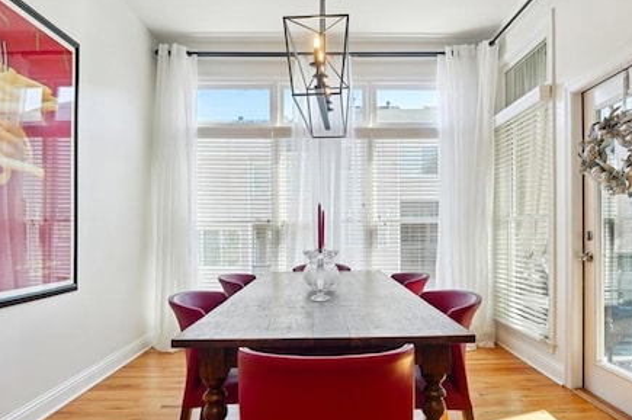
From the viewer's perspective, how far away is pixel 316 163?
181 inches

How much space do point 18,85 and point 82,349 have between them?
5.79 ft

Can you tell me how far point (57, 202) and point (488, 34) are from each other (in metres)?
4.05

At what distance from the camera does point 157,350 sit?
447 cm

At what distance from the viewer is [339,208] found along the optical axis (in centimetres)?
461

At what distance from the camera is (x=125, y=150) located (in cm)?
412

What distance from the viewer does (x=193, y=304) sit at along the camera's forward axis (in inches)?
94.7

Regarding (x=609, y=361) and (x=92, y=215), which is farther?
(x=92, y=215)

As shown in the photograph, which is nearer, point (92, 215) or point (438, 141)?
point (92, 215)

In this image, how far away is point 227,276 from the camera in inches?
130

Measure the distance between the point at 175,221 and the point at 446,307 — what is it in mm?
2969

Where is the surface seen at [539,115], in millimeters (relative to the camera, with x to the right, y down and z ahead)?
(1753, -735, 3647)

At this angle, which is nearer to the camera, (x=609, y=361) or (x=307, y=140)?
(x=609, y=361)

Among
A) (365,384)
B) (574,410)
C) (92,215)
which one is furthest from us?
(92,215)

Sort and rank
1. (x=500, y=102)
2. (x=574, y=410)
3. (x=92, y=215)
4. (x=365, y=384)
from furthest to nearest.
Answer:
(x=500, y=102)
(x=92, y=215)
(x=574, y=410)
(x=365, y=384)

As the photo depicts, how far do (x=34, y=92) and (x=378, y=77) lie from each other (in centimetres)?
308

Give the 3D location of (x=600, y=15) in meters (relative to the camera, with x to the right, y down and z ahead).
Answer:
(1.76, -1.20, 2.88)

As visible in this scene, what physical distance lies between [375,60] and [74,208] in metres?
3.09

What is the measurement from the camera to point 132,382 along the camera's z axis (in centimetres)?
350

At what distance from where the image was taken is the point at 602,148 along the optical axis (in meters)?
2.71

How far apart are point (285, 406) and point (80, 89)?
2954 millimetres

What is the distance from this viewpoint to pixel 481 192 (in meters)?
4.53

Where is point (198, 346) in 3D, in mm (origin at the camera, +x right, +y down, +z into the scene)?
(-351, 411, 1410)
